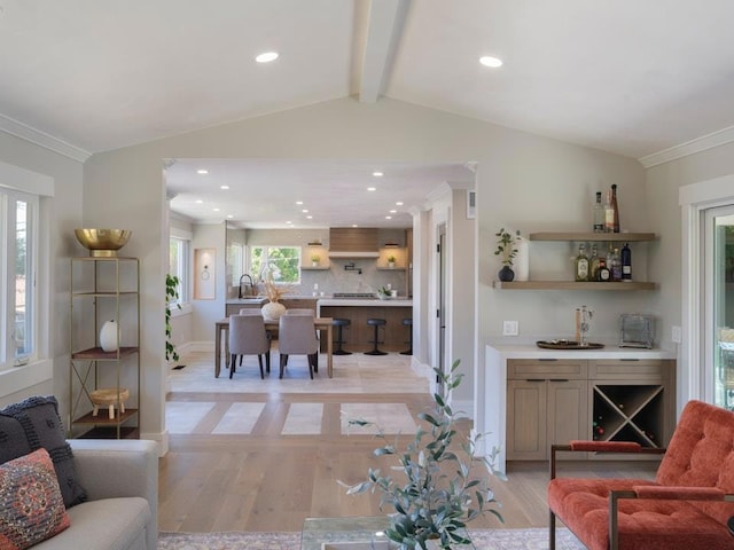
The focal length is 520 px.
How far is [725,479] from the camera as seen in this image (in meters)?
2.27

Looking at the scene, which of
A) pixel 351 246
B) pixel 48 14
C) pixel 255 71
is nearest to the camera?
pixel 48 14

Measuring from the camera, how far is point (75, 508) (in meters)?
2.25

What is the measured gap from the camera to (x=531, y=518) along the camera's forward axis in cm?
314

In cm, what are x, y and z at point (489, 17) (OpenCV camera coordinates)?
(60, -126, 253)

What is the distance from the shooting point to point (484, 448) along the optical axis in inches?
162

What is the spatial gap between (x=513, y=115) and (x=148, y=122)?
265 centimetres

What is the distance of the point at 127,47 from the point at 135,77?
37cm

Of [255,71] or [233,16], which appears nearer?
[233,16]

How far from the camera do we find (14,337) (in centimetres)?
338

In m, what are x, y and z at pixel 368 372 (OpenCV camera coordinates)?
(0.03, 1.44, 7.62)

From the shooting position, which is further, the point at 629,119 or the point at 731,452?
the point at 629,119

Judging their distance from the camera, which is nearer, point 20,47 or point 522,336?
point 20,47

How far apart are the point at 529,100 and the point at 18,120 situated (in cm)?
323

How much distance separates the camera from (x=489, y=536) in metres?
2.90

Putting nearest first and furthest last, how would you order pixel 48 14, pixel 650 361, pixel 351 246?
pixel 48 14 → pixel 650 361 → pixel 351 246

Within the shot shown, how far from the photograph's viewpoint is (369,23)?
268cm

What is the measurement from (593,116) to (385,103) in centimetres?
152

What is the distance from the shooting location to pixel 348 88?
12.8ft

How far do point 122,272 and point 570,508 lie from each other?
3.55 meters

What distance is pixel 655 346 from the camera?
13.1ft

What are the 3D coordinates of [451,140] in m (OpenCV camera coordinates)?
(0.67, -1.07, 4.13)

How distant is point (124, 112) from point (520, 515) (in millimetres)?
3615
